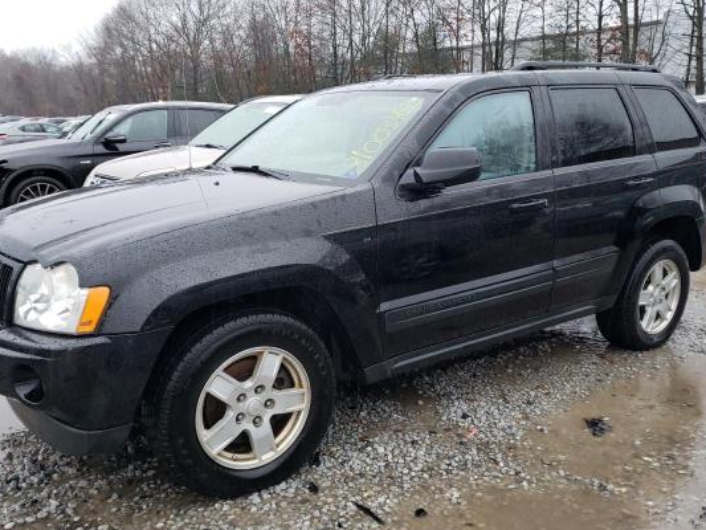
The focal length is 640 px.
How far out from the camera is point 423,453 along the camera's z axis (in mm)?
3193

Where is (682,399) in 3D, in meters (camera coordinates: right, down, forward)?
(1.99, 0.81, 3.83)

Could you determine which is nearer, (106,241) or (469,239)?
(106,241)

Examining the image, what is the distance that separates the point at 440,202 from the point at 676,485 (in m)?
1.72

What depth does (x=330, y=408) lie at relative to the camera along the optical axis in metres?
3.01

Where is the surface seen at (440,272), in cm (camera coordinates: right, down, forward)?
(44, 4, 324)

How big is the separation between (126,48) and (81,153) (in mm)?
53291

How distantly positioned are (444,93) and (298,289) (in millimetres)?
1352

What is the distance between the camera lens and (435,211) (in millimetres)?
3164

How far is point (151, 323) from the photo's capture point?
2.44m

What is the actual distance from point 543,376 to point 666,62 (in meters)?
42.5

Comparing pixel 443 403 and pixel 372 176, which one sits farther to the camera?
pixel 443 403

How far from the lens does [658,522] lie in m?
2.66

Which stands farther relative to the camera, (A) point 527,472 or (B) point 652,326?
(B) point 652,326

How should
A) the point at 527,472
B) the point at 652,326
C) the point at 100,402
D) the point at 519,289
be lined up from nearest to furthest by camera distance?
1. the point at 100,402
2. the point at 527,472
3. the point at 519,289
4. the point at 652,326

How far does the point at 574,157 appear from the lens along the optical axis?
3802 millimetres

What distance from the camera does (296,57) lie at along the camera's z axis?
45312mm

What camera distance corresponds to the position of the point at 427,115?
3.27m

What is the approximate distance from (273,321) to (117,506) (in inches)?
42.3

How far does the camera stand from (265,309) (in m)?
2.78

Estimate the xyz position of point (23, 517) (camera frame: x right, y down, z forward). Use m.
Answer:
(-1.41, 1.08, 2.72)

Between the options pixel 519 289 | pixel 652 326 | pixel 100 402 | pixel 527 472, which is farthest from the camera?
pixel 652 326

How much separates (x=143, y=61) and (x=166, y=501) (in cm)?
5183
